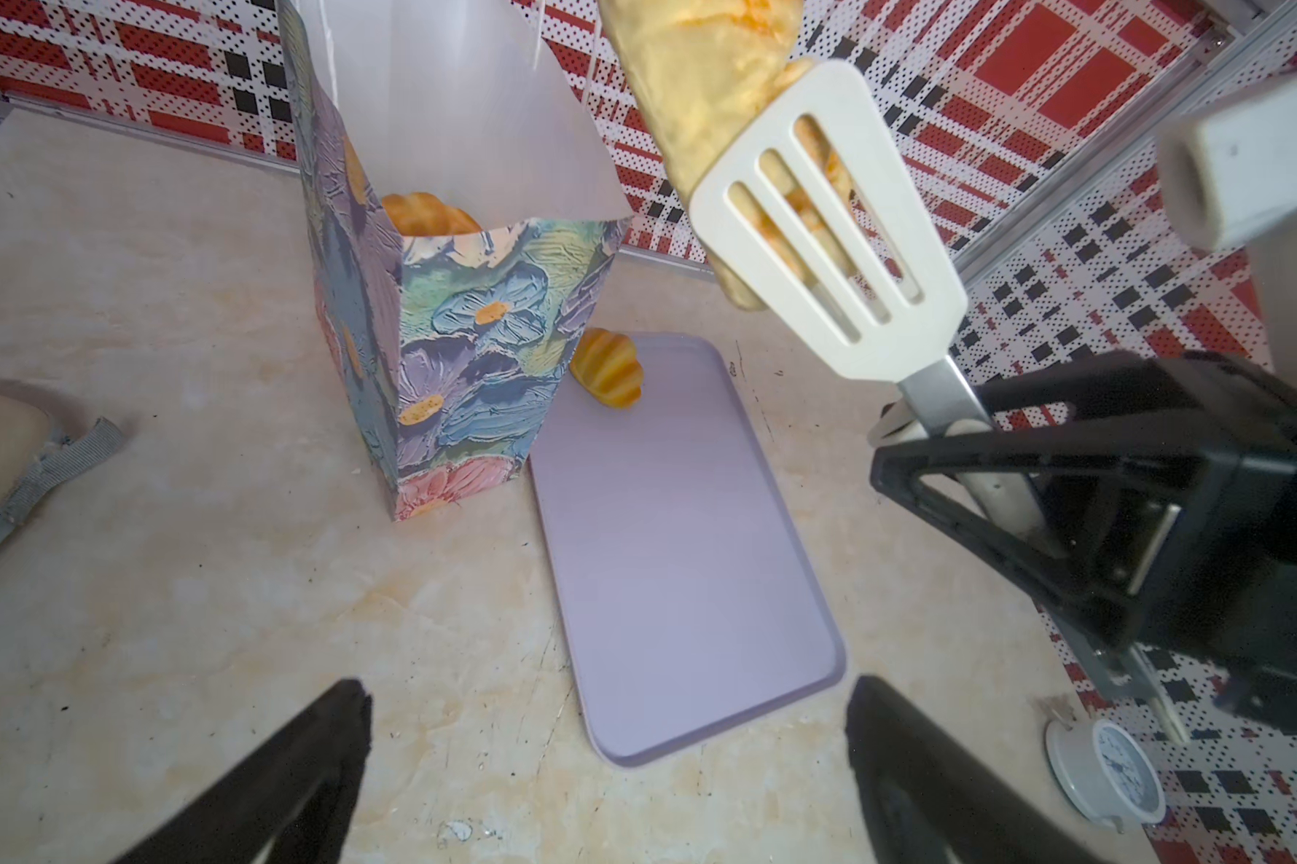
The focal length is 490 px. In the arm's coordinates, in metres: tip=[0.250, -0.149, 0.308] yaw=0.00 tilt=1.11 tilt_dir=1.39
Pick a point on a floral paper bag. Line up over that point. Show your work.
Floral paper bag: at (454, 319)
Going straight down, the gripper lands at: (452, 777)
Gap right in the image ≈ -0.047 m
Gap up in the image ≈ 0.160 m
Image right, in the arm's axes = (cos(yaw), sin(yaw)) = (cos(0.00), sin(0.00)) = (1.000, 0.000)
Image up, in the arm's axes = (-sin(yaw), cos(yaw)) = (0.000, 1.000)
Move = gap right × image right + gap up × image up = -0.047 × (1.000, 0.000) + 0.160 × (0.000, 1.000) = (-0.047, 0.160) m
New position = tip + move = (0.250, -0.149) + (-0.047, 0.160) = (0.203, 0.011) m
Length of the move = √((-0.047)² + 0.160²) = 0.167 m
Lined up to begin with (within 0.02 m)? 0.167 ≥ 0.02, so no
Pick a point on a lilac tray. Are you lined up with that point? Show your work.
Lilac tray: at (702, 631)
Going straight down, the gripper lands at: (452, 777)
Gap right in the image ≈ 0.196 m
Gap up in the image ≈ 0.100 m
Image right, in the arm's axes = (cos(yaw), sin(yaw)) = (cos(0.00), sin(0.00)) = (1.000, 0.000)
Image up, in the arm's axes = (-sin(yaw), cos(yaw)) = (0.000, 1.000)
Move = gap right × image right + gap up × image up = 0.196 × (1.000, 0.000) + 0.100 × (0.000, 1.000) = (0.196, 0.100) m
New position = tip + move = (0.250, -0.149) + (0.196, 0.100) = (0.446, -0.049) m
Length of the move = √(0.196² + 0.100²) = 0.220 m
Lined up (within 0.02 m)? 0.220 ≥ 0.02, so no
